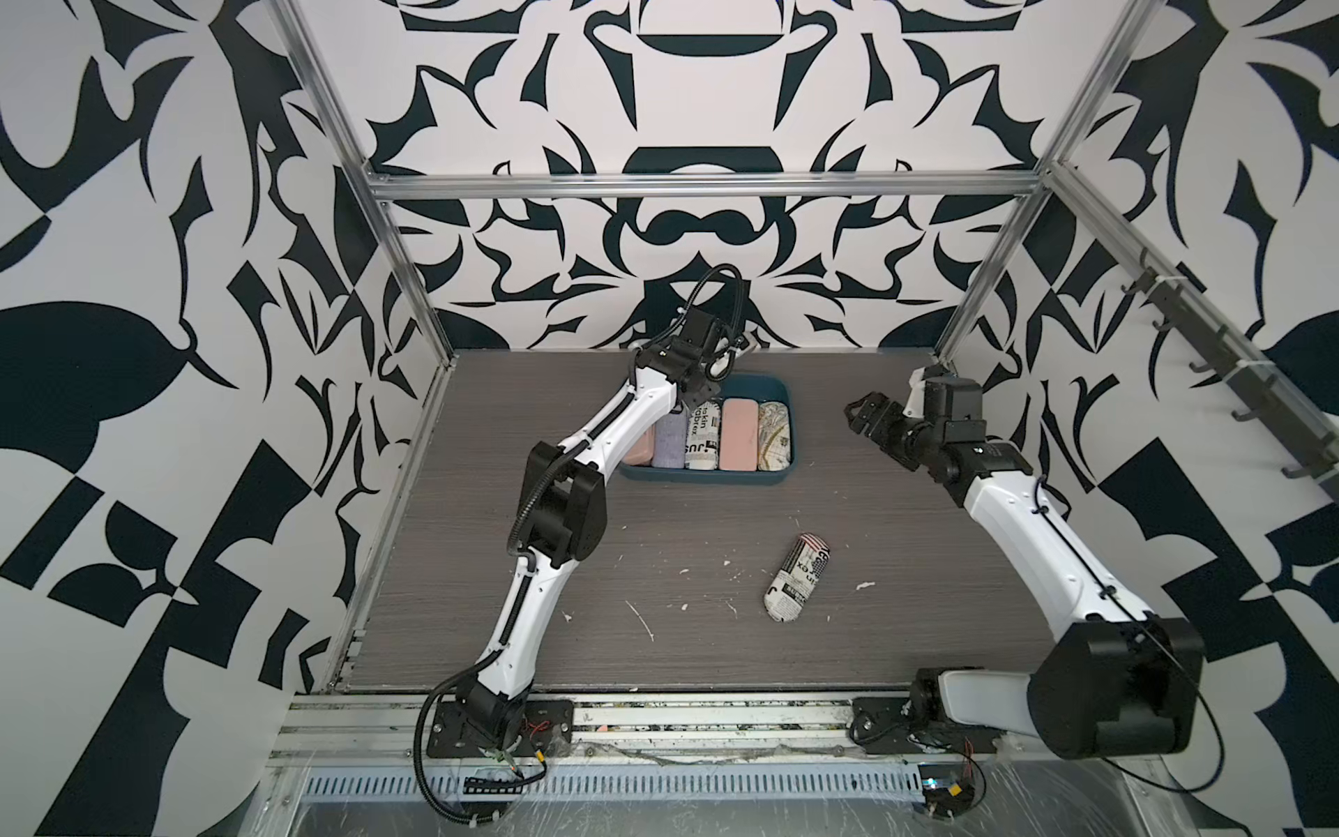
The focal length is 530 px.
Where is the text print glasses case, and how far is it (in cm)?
(701, 443), 98.4 cm
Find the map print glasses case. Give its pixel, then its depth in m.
(774, 422), 1.015 m
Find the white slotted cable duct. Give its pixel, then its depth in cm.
(669, 782), 71.8 cm
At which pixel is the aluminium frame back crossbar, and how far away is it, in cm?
(378, 184), 93.1 cm
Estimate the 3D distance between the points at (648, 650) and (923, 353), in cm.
92.0
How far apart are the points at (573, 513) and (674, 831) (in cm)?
45.6
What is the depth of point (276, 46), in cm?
75.7
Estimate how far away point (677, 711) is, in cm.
78.4
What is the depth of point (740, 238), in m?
1.052
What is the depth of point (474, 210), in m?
0.996
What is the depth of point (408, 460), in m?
1.103
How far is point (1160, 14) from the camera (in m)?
0.736
